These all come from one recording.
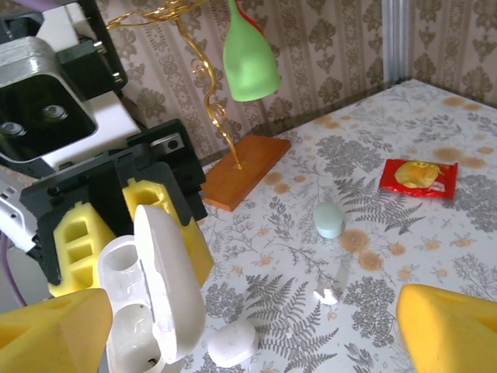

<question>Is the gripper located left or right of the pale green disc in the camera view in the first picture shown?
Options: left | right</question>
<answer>left</answer>
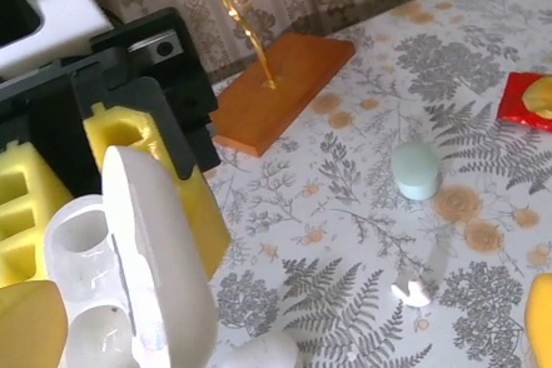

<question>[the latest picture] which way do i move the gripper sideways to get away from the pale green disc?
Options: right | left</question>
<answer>left</answer>
